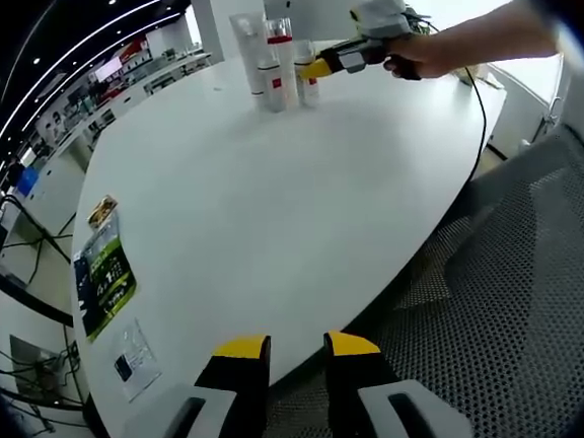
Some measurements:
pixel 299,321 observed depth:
5 inches.
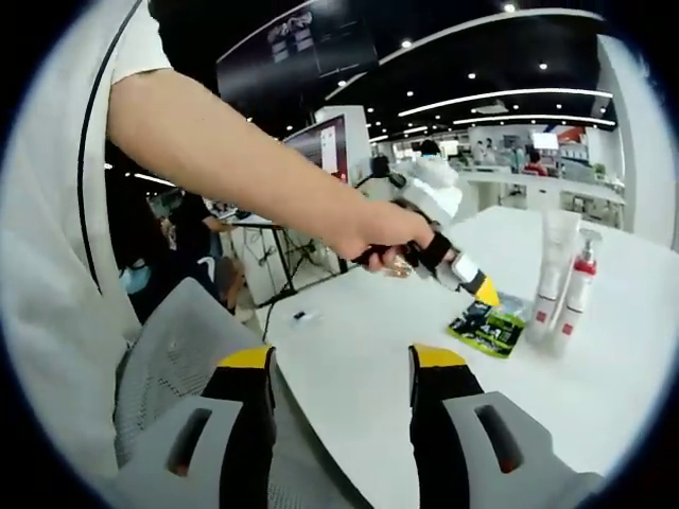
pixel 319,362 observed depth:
12 inches.
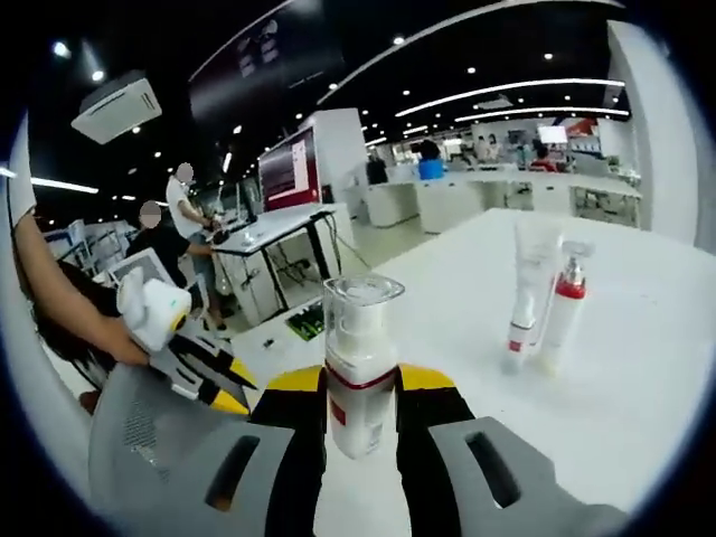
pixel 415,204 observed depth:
152 inches.
